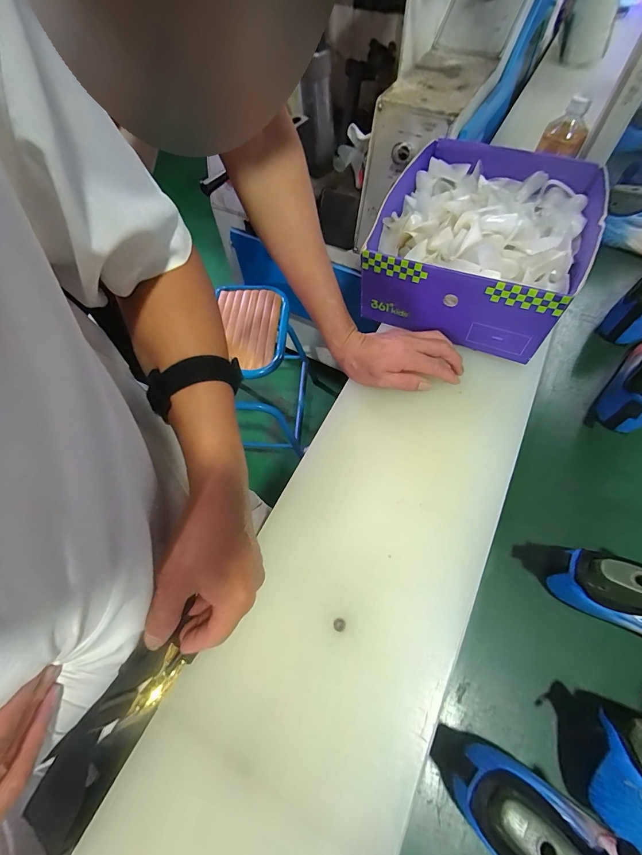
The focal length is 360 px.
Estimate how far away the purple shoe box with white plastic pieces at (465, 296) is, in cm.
54.4
